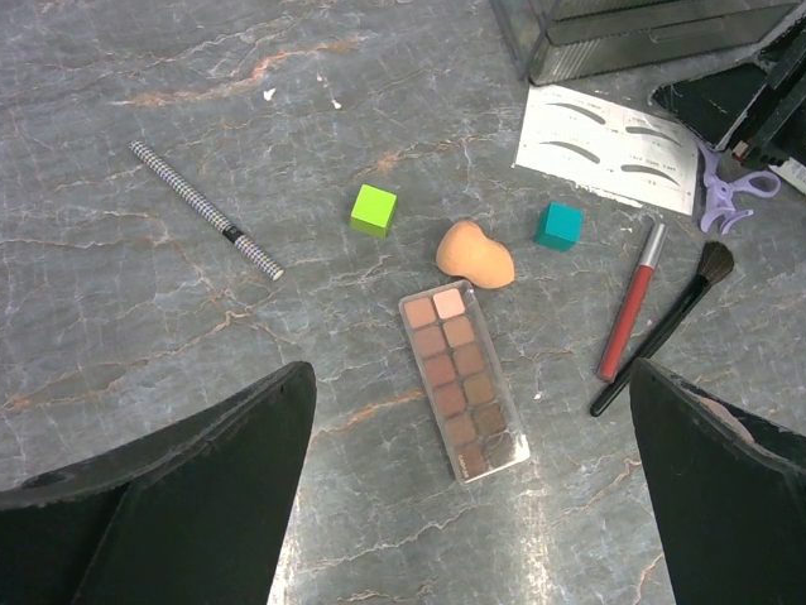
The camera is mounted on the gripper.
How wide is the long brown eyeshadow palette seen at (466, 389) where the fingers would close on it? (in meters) 0.052 meters
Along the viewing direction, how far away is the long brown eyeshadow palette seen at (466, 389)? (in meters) 0.369 meters
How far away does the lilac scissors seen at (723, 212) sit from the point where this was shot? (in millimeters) 439 millimeters
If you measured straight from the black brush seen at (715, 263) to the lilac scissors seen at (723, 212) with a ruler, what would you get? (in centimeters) 4.4 centimeters
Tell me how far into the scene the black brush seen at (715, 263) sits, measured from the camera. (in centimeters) 42.8 centimeters
